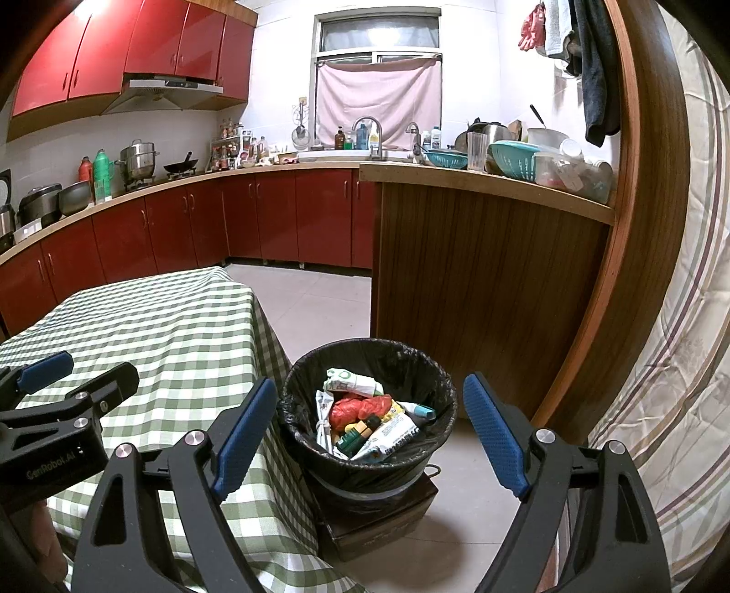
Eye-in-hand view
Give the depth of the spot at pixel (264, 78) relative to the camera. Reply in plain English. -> About 168.6 cm.
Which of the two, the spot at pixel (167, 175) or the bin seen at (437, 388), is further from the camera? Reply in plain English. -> The spot at pixel (167, 175) is the farther one.
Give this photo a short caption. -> Robot grippers in a home kitchen
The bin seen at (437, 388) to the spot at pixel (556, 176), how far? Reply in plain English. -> About 48.6 cm apart.
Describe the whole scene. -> Black gripper arms with blue pads reach into a kitchen with dark red cabinets and a curved counter. A container lined with a black bag and holding assorted packages and trash stands beside a table with a green and white checked cloth. Pots, bottles and baskets sit along the counter, and a patterned curtain hangs on the right.
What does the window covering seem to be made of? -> It seems to be made of thin pink fabric.
